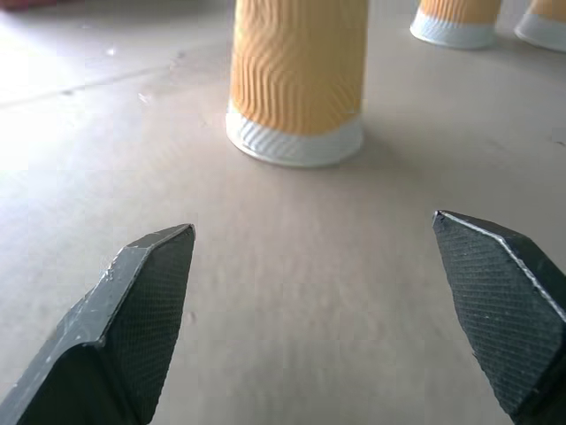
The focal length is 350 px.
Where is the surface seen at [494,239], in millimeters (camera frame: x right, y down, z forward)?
(45, 6, 74)

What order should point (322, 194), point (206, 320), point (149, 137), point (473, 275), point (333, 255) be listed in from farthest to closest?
point (149, 137) → point (322, 194) → point (333, 255) → point (206, 320) → point (473, 275)

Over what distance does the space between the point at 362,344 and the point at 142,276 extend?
67 mm

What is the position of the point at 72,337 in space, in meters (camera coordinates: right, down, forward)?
(-0.034, 0.020, 0.056)

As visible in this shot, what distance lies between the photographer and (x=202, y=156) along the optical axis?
166 mm

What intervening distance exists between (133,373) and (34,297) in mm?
69

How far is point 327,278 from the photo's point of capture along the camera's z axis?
0.395 feet

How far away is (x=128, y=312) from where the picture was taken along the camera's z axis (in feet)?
0.206

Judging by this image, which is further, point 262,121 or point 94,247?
point 262,121

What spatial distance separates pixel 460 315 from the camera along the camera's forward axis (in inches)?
3.51

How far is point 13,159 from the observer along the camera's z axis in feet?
0.513

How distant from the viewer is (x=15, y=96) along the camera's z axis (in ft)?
0.636

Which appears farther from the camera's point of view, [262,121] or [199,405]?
[262,121]

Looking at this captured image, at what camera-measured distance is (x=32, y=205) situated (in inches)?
5.43

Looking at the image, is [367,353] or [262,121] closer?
[367,353]

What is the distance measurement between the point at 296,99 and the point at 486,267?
100 mm

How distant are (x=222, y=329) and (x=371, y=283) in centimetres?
5.1

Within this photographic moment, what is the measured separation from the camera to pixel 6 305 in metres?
0.107

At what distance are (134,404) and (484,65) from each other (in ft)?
0.963

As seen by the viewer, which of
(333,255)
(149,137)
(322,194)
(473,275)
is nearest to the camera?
(473,275)

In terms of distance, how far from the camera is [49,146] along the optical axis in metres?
0.164

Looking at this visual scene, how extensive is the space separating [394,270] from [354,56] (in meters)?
0.091

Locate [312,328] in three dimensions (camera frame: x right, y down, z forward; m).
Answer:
(0.009, 0.035, 0.107)
